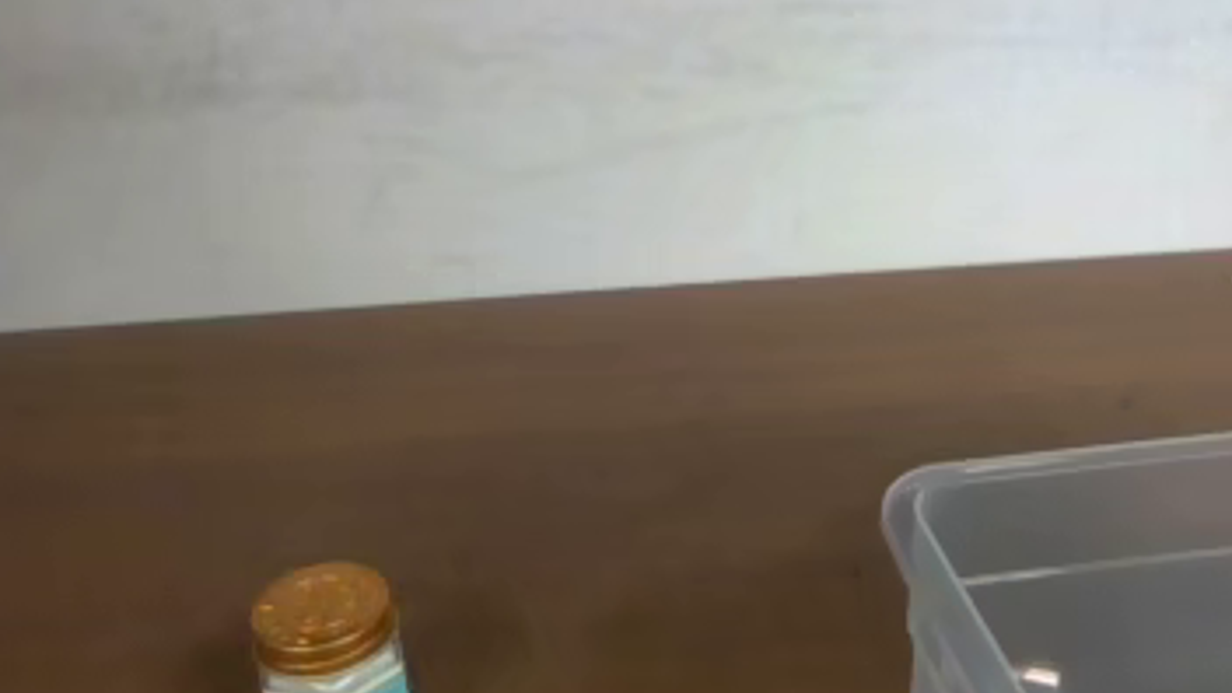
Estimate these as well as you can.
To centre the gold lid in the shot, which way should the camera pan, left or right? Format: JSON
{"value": "left"}
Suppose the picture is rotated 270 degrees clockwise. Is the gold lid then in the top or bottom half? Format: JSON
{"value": "bottom"}
